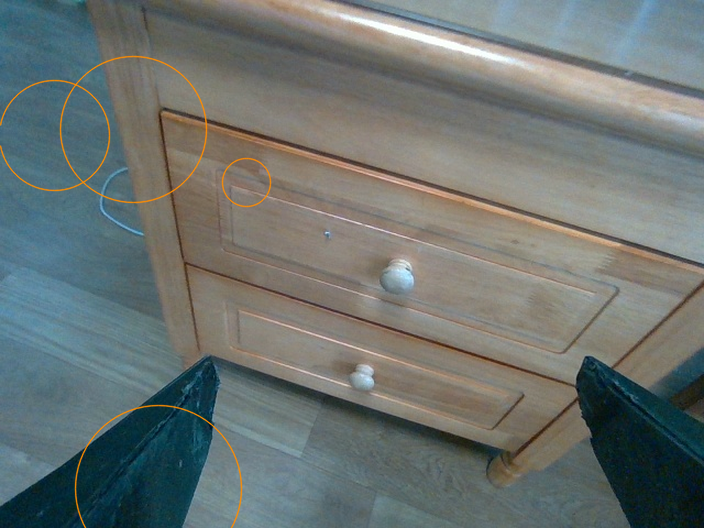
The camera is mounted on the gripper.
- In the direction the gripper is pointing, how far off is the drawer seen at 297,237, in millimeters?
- approx. 229 mm
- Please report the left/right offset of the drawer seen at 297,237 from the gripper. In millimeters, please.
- left by 51 mm
